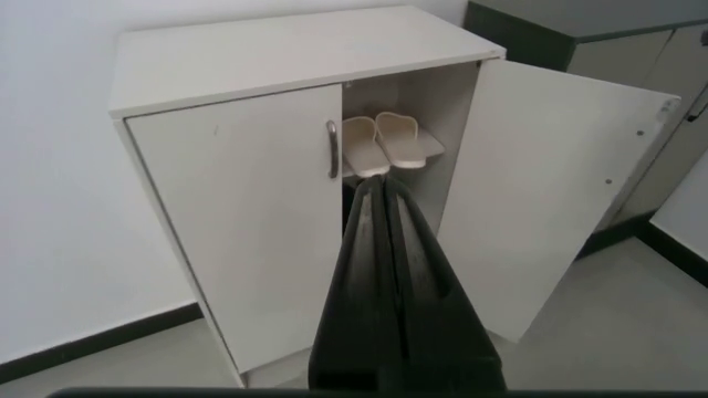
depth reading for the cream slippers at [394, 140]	65.9 cm
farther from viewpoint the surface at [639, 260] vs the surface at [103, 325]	The surface at [639, 260]
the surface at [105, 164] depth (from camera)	64.2 cm
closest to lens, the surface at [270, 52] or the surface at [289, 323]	The surface at [270, 52]
